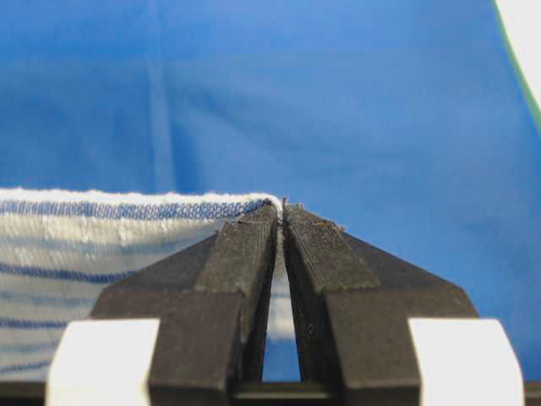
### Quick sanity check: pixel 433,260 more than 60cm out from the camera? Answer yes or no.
No.

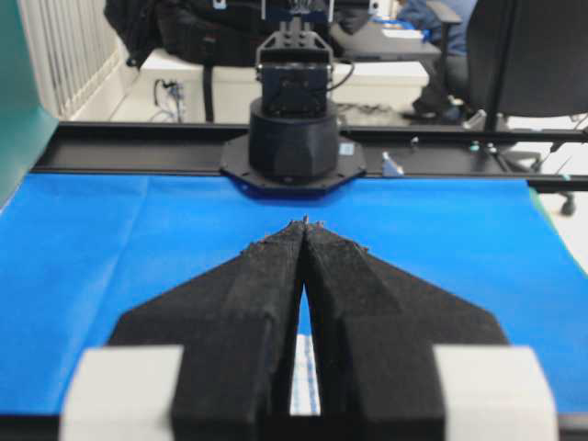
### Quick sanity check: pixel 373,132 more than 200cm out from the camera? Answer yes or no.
No.

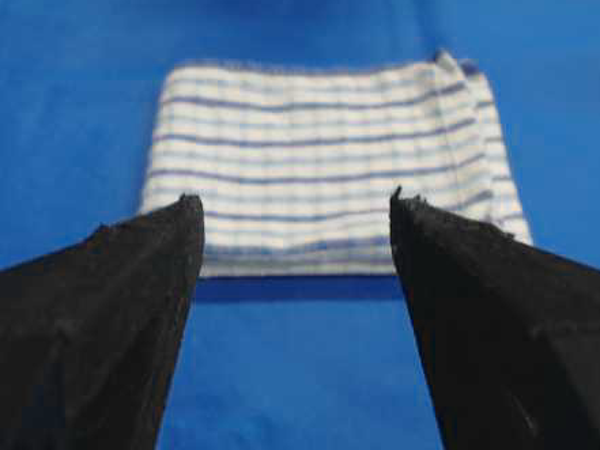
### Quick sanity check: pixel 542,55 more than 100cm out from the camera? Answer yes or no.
No.

